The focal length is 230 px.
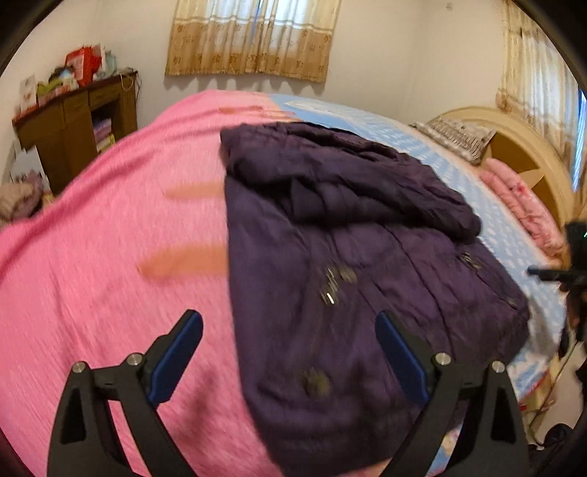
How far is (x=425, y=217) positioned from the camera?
8.65 inches

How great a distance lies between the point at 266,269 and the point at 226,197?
94mm

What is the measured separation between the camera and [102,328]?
0.103 m

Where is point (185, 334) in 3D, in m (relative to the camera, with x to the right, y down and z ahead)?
(-0.043, 0.036, 0.084)

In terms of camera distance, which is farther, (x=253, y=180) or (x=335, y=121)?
(x=335, y=121)

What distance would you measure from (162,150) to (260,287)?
265 millimetres

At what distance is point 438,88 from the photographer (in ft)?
4.155

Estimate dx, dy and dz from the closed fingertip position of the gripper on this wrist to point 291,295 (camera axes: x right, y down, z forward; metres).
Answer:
(0.003, -0.005, 0.014)

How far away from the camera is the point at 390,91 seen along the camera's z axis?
1.652 meters

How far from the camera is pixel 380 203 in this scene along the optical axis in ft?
0.695

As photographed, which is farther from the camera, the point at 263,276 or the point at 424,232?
the point at 424,232

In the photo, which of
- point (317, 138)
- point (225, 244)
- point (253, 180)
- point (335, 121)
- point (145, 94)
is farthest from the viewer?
point (145, 94)

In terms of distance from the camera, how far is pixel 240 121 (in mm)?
404

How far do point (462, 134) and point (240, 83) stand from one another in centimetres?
167.9

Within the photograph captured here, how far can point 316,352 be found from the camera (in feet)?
0.383

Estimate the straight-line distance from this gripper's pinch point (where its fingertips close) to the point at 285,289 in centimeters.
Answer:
1.9

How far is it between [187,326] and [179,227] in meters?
0.114

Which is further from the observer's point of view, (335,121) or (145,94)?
(145,94)

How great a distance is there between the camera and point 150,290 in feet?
0.430

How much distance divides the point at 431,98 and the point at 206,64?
6.358 feet

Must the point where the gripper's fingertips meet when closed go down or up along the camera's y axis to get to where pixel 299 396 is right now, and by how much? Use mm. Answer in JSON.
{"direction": "down", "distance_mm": 40}

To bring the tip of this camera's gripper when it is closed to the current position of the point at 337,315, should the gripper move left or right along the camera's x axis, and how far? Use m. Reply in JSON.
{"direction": "right", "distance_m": 0.032}

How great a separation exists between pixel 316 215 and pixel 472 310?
17.1cm

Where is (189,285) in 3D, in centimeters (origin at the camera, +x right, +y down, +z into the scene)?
(-6.6, 2.4, 14.2)

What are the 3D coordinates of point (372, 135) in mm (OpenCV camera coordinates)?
(254, -339, 574)

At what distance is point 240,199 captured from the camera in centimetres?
20.3

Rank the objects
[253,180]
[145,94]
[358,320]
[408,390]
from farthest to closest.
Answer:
[145,94] → [253,180] → [358,320] → [408,390]
